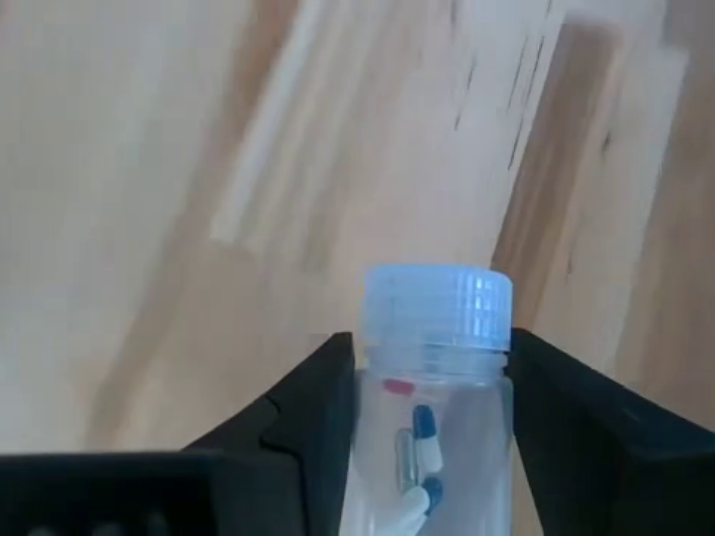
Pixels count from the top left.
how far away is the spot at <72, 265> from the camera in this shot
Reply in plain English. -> Approximately 6.1 in.
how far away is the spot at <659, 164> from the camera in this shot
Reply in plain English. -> Approximately 5.9 in.
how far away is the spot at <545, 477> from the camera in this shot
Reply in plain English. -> Approximately 3.0 in.
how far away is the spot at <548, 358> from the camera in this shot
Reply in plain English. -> Approximately 3.4 in.
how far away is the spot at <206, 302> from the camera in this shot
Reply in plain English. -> Approximately 5.9 in.
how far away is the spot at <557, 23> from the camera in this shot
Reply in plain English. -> Approximately 6.4 in.
